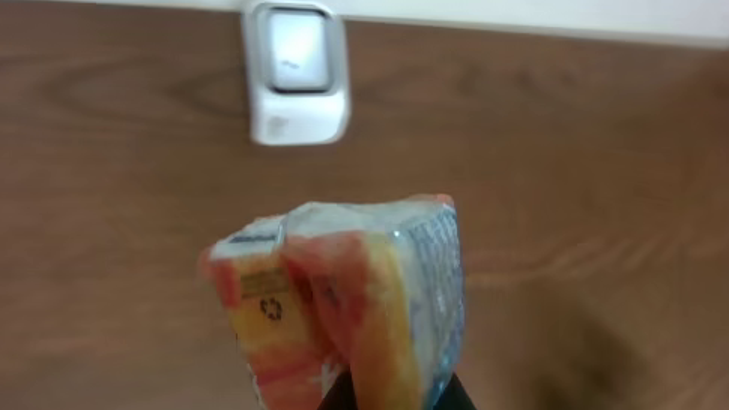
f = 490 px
Which is farther away in this picture, pixel [594, 317] or pixel [69, 343]? Answer in JSON. Answer: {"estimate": "pixel [594, 317]"}
Pixel [522, 275] nearer to the lens than pixel [139, 195]? Answer in JSON. Answer: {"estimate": false}
Is pixel [11, 81] at a shallower depth than pixel [442, 126]? Answer in JSON. Answer: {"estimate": true}
Guess how far pixel [238, 146] is from the lens. I need it in cm. Answer in JSON. Answer: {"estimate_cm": 50.6}
